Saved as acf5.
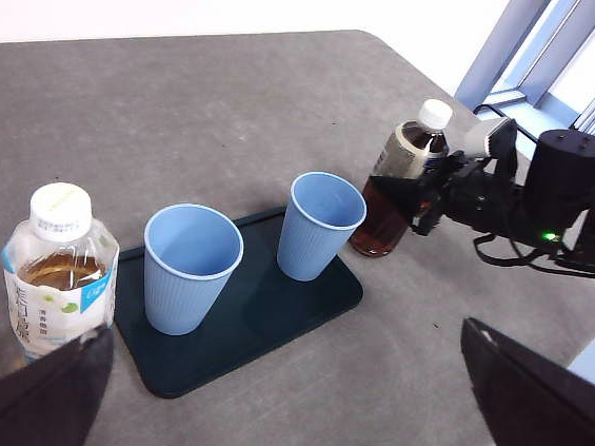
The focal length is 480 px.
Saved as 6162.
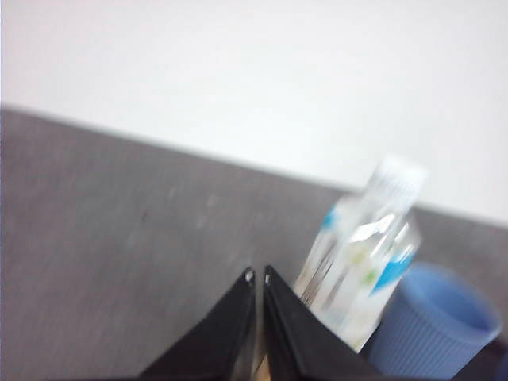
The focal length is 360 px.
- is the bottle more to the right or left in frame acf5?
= left
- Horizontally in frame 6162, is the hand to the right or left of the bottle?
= left
